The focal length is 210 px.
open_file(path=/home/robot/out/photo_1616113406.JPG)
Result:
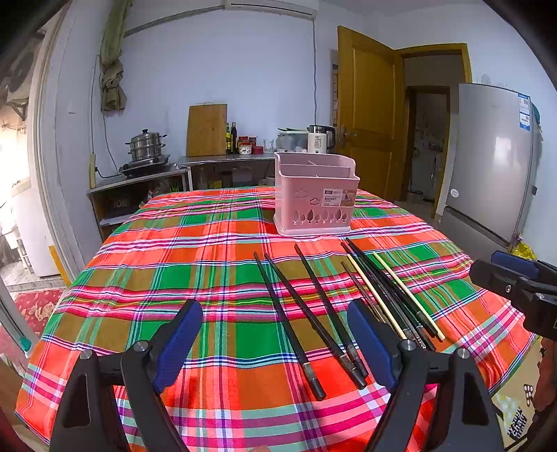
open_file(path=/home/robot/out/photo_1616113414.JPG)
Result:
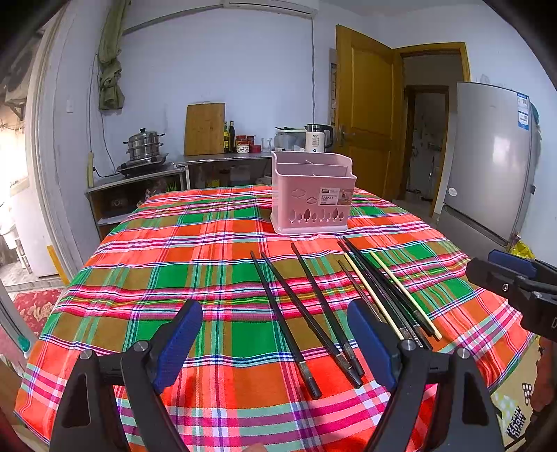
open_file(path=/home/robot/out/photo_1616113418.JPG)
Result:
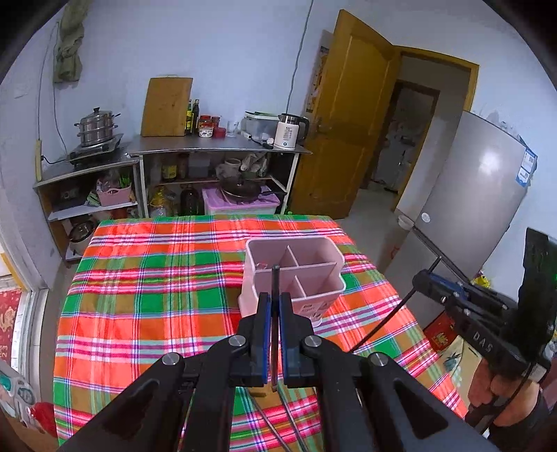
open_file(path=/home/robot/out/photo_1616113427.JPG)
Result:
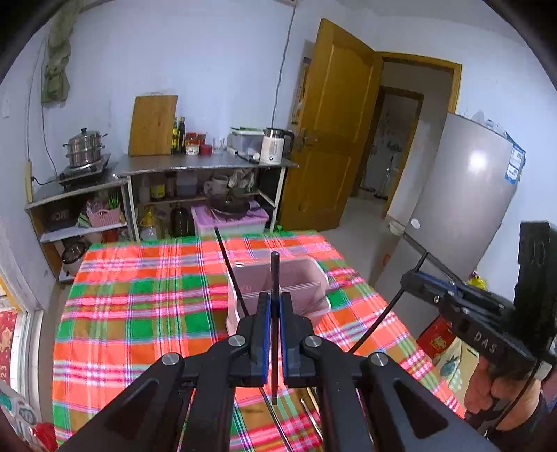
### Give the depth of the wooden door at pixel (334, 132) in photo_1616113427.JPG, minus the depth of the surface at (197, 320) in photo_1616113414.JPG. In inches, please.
57.0

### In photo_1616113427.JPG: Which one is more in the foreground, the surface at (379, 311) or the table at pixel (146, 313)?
table at pixel (146, 313)

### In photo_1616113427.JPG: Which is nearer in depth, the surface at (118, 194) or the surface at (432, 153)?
surface at (118, 194)

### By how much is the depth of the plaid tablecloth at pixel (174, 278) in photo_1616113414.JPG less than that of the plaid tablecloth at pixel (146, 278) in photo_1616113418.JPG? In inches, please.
3.8

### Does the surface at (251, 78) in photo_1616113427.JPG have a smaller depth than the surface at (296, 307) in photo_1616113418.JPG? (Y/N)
N

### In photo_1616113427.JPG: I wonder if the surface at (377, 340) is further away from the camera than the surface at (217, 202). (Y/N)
N

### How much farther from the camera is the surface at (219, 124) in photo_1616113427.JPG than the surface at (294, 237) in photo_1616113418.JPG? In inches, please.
41.8

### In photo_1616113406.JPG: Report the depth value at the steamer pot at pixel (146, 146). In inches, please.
45.1

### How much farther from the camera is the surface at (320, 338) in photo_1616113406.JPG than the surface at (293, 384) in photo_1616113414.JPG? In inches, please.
1.8

